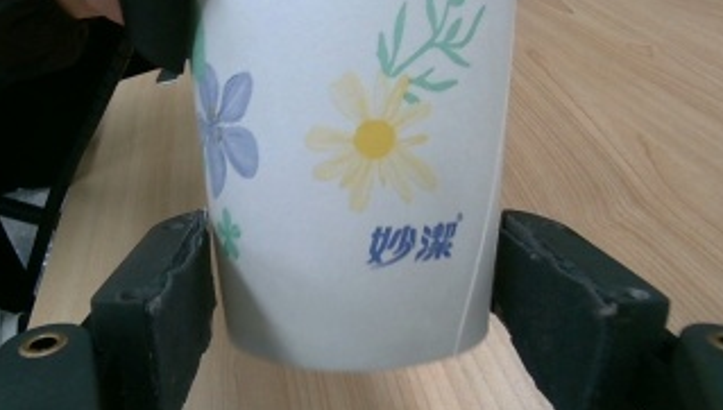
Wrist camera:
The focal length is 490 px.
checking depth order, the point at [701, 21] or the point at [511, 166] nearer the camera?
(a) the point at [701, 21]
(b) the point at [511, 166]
(b) the point at [511, 166]

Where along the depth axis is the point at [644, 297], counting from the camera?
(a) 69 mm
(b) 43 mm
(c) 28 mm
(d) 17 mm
(a) 69 mm

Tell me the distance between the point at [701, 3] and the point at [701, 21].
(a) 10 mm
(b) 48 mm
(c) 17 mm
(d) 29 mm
(d) 29 mm

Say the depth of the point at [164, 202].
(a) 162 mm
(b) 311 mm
(b) 311 mm

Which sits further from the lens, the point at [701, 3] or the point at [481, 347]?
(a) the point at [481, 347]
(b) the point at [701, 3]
(b) the point at [701, 3]

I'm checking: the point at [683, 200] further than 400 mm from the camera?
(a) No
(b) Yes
(a) No

